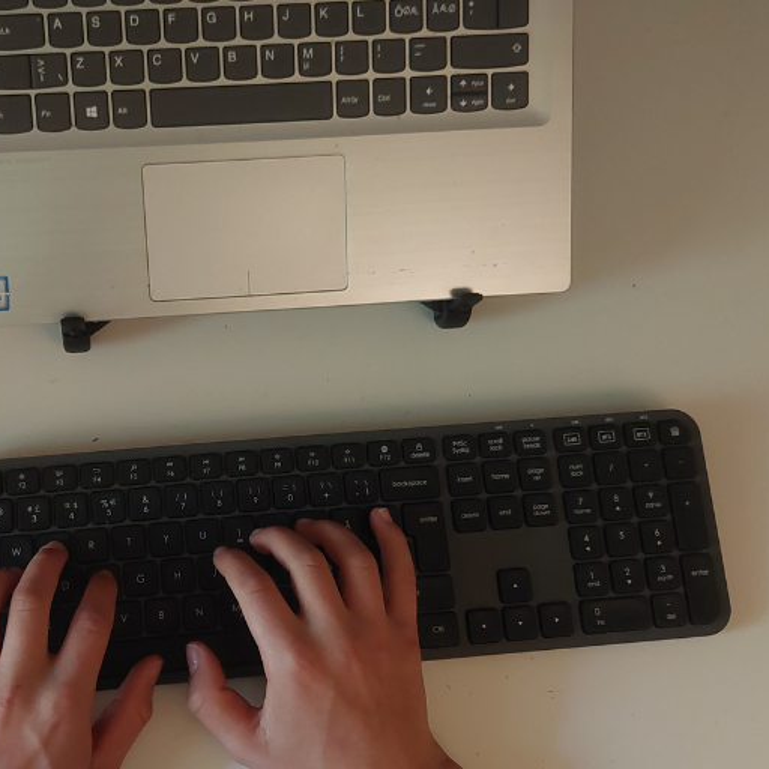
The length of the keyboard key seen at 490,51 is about 3.9 cm.
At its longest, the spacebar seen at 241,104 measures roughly 9.0 cm.
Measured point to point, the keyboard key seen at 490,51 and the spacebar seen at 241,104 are 12.6 cm apart.
